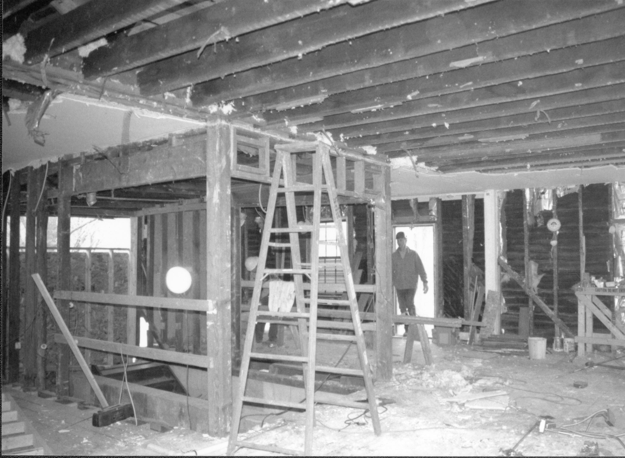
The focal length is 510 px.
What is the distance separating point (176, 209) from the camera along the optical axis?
8.99m

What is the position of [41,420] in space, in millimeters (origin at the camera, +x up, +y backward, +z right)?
(-1885, -5031, -2664)

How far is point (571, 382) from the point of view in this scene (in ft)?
19.0

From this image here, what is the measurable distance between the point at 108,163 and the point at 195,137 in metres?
1.25

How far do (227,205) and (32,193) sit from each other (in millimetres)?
3399

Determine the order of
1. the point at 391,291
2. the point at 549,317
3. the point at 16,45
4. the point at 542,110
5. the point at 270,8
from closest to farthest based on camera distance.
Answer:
the point at 270,8 → the point at 16,45 → the point at 542,110 → the point at 391,291 → the point at 549,317

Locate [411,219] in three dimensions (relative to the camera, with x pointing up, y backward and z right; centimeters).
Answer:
(17, -973, 189)

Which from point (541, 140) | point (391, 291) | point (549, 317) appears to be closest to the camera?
point (541, 140)

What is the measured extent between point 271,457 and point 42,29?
3131 mm

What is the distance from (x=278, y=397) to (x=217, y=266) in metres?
3.01

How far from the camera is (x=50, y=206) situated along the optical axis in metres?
8.13

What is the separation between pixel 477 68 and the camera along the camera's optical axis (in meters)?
3.42

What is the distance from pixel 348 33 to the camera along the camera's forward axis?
2.76 meters

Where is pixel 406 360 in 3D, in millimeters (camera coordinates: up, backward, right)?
(-1765, -6879, 1265)

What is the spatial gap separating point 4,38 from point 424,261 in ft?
26.2

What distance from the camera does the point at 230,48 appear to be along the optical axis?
321 centimetres

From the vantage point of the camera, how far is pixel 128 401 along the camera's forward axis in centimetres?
615

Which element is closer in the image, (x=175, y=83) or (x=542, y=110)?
(x=175, y=83)

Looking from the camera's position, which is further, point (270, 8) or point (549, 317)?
point (549, 317)

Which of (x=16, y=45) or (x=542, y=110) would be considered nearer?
(x=16, y=45)

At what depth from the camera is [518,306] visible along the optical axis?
28.0ft

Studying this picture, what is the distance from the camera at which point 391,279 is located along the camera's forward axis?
20.8 feet

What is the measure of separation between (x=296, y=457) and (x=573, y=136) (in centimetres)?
389
